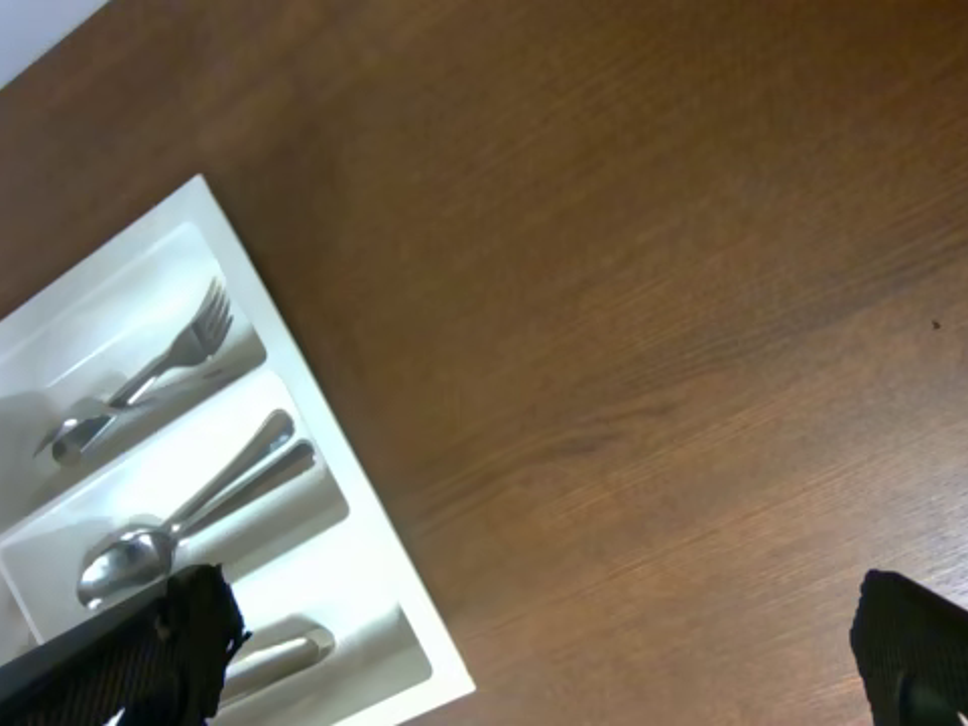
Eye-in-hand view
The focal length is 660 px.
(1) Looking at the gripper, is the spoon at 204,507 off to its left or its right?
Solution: From what I can see, left.
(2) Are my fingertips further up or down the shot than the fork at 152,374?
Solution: The fingertips are further down in the shot.
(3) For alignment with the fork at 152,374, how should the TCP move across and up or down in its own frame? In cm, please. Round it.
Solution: Aligning the claw with the fork at 152,374 in the gripper's frame takes 27 cm to the left and 12 cm down.
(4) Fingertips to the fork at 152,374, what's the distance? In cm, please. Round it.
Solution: 44 cm.
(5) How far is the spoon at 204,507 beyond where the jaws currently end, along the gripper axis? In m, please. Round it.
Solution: Approximately 0.28 m.
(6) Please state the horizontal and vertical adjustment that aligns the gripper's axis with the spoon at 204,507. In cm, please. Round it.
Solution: Go 23 cm to the left and 20 cm down.
